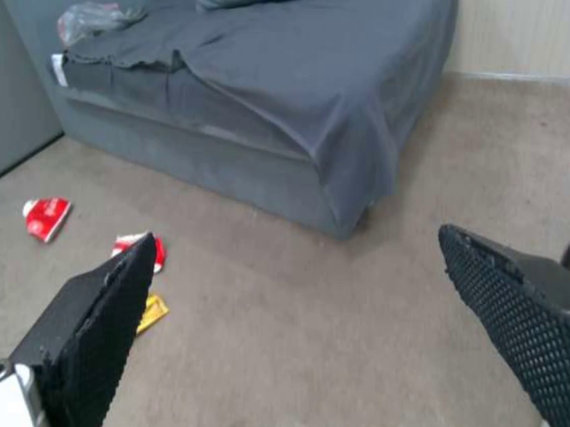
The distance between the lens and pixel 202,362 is 62.2 cm.
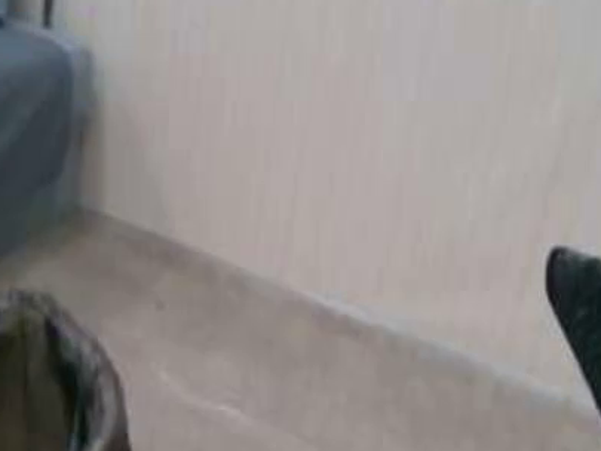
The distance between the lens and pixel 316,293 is 147.2 cm.
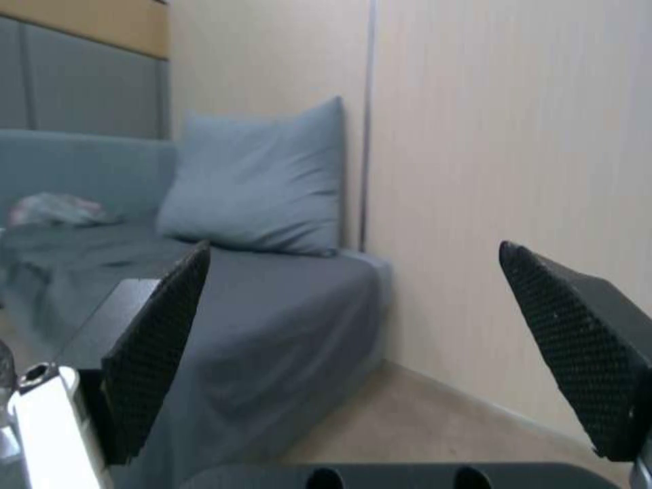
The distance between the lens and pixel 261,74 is 139.7 cm.
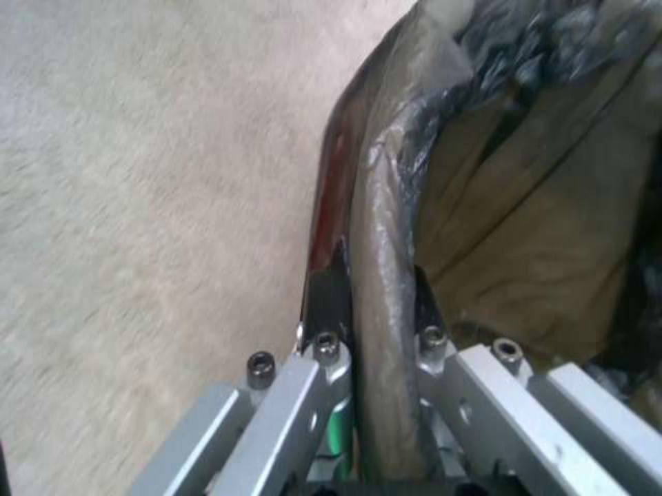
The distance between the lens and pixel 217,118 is 30.0 cm.
